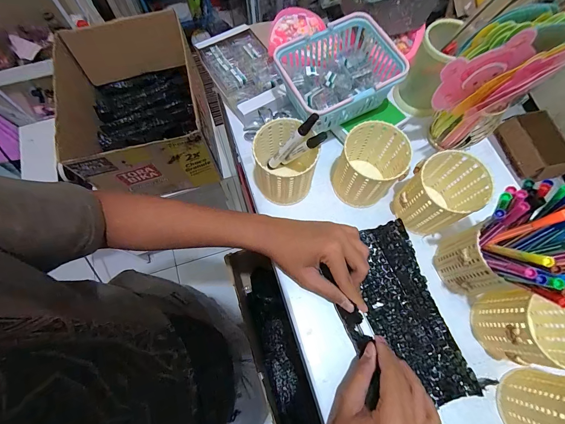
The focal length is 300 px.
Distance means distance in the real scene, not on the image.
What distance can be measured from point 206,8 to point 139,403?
7.233 feet

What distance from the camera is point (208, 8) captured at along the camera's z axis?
189.6 centimetres

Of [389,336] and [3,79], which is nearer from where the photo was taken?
[389,336]

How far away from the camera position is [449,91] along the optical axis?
36.3 centimetres

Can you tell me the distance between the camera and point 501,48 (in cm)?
32.0

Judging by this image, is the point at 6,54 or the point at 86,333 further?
the point at 6,54

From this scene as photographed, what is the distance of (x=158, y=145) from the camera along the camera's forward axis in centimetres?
65.3

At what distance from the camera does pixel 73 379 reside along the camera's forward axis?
11.03 inches

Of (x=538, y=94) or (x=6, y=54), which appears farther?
(x=538, y=94)

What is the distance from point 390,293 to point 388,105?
0.293 m

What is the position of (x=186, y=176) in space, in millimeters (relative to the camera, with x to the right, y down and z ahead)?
(-259, -96, 802)

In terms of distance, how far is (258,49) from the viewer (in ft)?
1.732

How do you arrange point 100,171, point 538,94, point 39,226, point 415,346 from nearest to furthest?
point 39,226 < point 415,346 < point 100,171 < point 538,94

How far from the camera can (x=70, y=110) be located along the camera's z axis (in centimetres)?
87.8

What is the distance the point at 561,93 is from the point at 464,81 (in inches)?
74.27

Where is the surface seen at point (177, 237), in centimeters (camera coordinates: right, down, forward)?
(-14.4, 3.5, 40.6)

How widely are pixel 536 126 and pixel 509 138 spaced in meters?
0.125

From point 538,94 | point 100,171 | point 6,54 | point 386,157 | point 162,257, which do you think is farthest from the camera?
point 538,94

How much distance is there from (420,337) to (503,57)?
0.344 meters

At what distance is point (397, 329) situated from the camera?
0.392 metres

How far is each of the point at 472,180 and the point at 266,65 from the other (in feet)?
1.220

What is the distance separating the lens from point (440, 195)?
17.92 inches

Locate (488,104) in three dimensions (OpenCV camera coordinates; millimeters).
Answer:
(266, -140, 385)
